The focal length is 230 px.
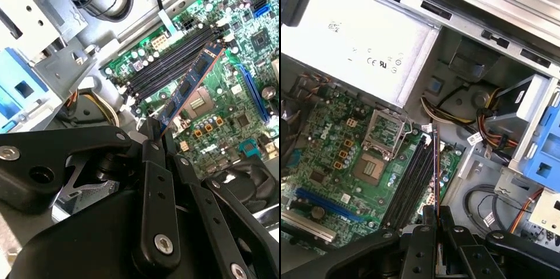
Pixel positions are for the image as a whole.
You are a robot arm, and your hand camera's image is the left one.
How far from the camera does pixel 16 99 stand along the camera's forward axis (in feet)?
0.585

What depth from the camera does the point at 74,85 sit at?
21.3 centimetres

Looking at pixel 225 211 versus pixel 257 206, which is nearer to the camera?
pixel 225 211

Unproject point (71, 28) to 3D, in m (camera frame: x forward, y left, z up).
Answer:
(0.253, 0.075, 0.122)

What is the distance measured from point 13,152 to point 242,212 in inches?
3.67

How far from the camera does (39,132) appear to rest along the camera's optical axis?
8.6 cm

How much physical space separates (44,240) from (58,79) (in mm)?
173

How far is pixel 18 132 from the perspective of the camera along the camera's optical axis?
0.081 m

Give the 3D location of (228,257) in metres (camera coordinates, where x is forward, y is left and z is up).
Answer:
(0.066, -0.026, -0.035)

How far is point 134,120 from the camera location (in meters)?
0.366

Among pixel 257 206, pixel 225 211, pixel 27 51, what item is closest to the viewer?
pixel 225 211

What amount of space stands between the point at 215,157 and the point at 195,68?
0.284 metres

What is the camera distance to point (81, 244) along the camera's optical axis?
0.059 metres

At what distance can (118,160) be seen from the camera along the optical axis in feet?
0.350

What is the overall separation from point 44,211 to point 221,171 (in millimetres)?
315

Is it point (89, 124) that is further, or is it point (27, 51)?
point (89, 124)

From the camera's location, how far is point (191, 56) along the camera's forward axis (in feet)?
0.992
